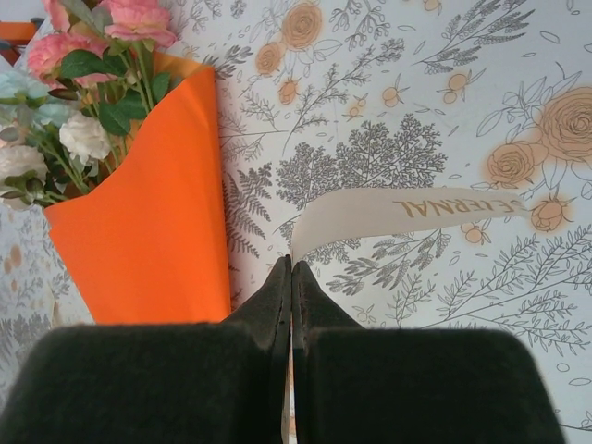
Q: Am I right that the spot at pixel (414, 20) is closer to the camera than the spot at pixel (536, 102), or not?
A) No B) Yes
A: A
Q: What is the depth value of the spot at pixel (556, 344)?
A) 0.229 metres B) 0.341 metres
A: A
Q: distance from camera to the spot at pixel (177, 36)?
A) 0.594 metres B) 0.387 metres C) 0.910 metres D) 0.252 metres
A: B
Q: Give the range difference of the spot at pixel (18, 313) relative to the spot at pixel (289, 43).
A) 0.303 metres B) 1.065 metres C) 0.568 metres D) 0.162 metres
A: A
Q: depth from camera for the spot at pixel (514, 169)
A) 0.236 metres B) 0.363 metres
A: A
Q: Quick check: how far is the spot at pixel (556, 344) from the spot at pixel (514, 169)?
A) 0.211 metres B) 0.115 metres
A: B
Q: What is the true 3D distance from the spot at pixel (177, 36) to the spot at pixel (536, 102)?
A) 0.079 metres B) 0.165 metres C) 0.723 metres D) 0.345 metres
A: D
